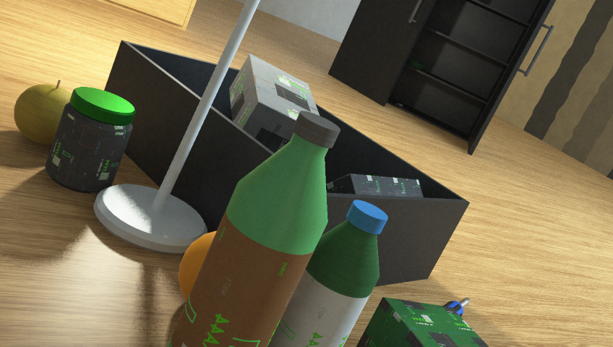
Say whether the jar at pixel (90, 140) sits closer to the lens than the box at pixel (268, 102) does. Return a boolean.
True
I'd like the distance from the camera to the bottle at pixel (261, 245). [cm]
About 41.1 cm
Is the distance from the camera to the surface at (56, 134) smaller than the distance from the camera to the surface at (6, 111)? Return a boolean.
True
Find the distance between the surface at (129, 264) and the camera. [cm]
About 56.2 cm
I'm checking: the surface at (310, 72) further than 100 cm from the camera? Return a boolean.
True
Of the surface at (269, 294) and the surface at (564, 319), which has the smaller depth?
The surface at (269, 294)
